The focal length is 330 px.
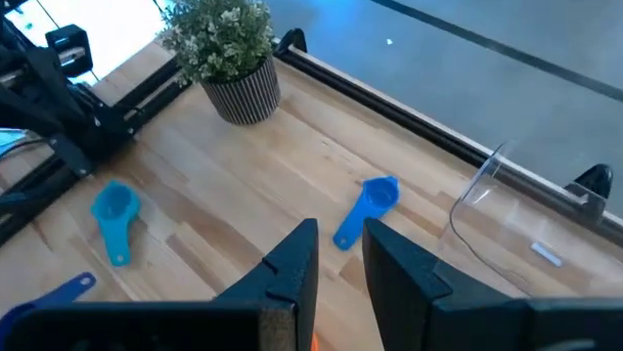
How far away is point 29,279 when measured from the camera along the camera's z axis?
1.722 feet

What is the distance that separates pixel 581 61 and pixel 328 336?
201.3 cm

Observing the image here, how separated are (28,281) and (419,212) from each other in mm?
629

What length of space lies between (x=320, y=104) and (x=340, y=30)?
157.7 centimetres

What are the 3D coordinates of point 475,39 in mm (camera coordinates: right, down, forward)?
(917, -763, 1847)

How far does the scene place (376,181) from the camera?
522 mm

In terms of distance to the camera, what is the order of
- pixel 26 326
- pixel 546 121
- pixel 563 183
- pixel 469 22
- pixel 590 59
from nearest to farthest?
pixel 26 326 < pixel 563 183 < pixel 546 121 < pixel 590 59 < pixel 469 22

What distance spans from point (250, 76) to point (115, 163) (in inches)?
12.41

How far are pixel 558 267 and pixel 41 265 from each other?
786 mm

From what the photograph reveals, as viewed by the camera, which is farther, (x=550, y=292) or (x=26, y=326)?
(x=550, y=292)

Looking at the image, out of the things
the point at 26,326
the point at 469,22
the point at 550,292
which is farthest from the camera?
the point at 469,22

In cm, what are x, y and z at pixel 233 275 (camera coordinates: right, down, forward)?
(-11.7, 15.0, 49.7)

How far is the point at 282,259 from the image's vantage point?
0.245ft

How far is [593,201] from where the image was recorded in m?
0.459

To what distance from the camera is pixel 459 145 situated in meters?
0.549

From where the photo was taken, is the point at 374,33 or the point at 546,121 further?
the point at 374,33

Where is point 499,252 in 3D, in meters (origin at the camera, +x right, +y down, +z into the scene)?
(0.271, 0.111, 0.475)

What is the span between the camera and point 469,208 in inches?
20.06

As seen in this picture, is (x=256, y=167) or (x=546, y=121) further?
(x=546, y=121)

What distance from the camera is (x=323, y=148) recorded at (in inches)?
23.08

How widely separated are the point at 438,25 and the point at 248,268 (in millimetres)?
1946

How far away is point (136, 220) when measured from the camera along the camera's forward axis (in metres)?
0.556

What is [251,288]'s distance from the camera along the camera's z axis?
2.45 inches
